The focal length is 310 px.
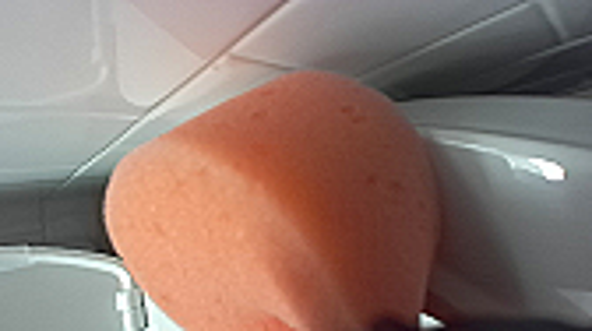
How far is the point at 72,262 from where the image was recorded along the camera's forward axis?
1.083 ft

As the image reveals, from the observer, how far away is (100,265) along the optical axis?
34.0 centimetres

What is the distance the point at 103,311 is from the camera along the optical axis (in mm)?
332

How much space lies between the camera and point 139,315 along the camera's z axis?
13.04 inches

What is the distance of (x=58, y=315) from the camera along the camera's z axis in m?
0.319

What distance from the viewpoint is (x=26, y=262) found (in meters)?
0.320

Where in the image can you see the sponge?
(273, 202)

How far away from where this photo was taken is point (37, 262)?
32.3cm
